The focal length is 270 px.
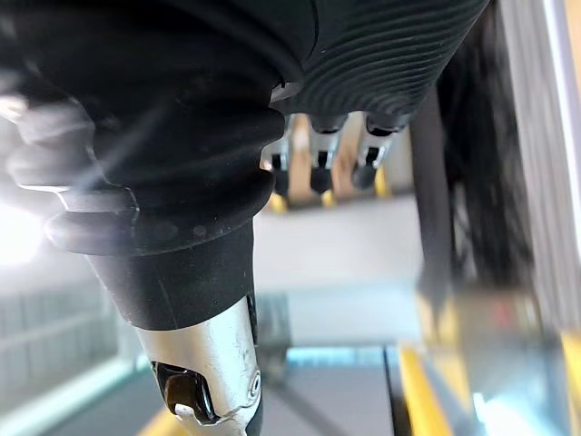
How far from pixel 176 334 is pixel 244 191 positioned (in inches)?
1.69

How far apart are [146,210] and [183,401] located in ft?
0.213

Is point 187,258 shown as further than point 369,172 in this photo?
No

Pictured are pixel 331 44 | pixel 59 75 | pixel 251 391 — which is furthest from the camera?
pixel 251 391

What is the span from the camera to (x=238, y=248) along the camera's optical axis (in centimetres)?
7.1

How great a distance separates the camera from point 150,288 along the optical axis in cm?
6.4

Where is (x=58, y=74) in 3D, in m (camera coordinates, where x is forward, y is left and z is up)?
(0.037, 0.031, 0.021)

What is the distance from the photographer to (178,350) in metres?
0.076

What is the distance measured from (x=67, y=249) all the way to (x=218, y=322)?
39 mm

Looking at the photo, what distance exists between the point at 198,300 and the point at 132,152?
40mm

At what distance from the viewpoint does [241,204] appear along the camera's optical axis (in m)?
0.060

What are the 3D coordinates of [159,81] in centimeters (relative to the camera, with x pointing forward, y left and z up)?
(4.3, 1.9, 2.3)

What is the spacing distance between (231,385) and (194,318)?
0.029 m

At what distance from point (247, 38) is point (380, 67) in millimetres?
39

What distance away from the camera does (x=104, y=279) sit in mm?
64

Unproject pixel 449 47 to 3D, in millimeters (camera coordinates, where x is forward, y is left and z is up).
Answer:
(61, -38, 41)

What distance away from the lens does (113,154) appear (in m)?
0.044

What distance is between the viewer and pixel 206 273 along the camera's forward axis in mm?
68

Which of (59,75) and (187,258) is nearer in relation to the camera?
(59,75)

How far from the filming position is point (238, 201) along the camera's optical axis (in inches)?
2.35

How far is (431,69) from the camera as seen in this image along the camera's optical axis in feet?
0.231

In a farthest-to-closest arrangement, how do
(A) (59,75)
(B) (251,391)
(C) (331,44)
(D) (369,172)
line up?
1. (D) (369,172)
2. (B) (251,391)
3. (C) (331,44)
4. (A) (59,75)

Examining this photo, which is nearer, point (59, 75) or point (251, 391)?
point (59, 75)
